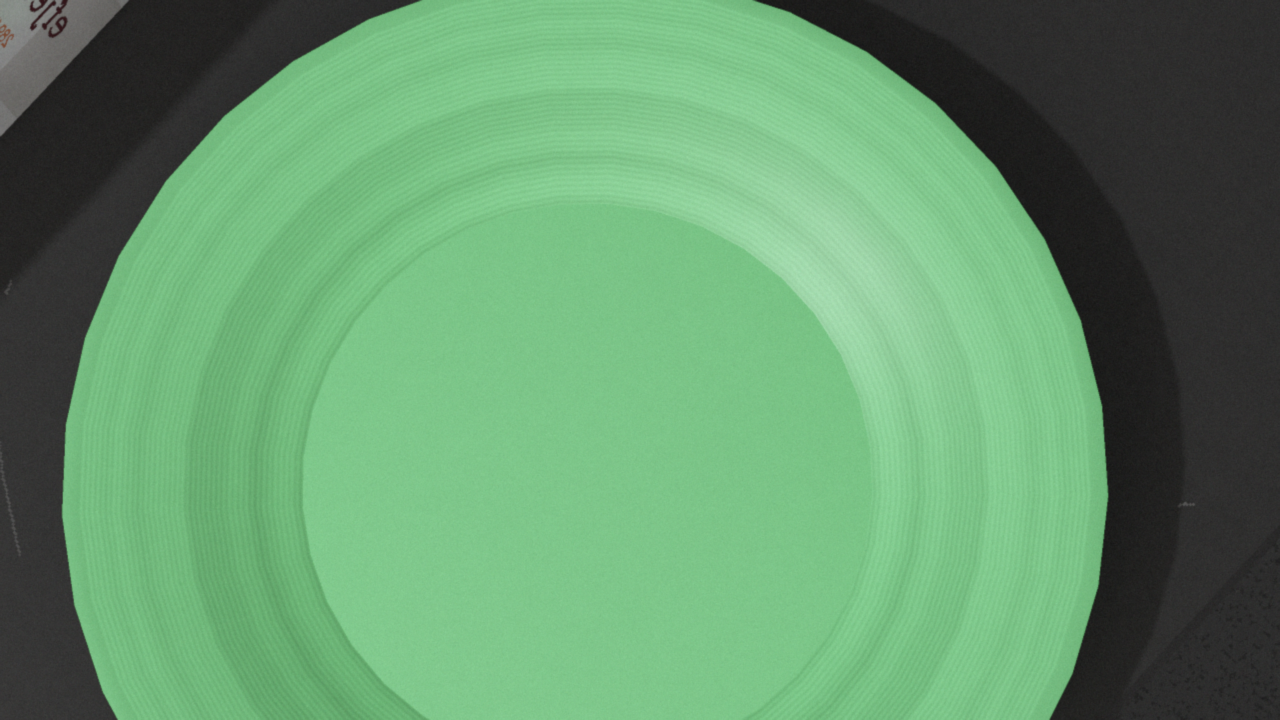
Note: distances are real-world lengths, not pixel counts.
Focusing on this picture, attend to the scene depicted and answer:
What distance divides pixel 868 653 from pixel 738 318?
2.75 inches

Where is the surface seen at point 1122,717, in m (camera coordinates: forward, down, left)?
(1.149, 0.192, -0.259)

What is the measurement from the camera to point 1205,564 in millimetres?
414

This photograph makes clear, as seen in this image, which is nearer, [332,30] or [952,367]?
[952,367]

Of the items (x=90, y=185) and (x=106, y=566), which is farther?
(x=90, y=185)

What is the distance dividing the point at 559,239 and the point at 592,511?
0.180 ft

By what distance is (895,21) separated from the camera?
438 millimetres

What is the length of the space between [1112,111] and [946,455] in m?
0.082

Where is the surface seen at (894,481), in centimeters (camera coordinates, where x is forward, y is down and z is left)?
(41.1, 2.3, -4.9)

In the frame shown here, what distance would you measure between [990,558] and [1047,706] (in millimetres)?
30

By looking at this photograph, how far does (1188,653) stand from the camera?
1157 millimetres

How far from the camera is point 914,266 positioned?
414 mm

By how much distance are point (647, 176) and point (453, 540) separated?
0.267ft

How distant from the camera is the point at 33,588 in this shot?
412mm

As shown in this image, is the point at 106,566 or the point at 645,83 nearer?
the point at 106,566

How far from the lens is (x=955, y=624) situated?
1.307 feet

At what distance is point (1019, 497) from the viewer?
40.1cm

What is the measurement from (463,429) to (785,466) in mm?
63

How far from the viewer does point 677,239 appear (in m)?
0.424

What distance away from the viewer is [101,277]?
16.76 inches

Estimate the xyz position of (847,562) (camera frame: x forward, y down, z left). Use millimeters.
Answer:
(409, 39, -40)
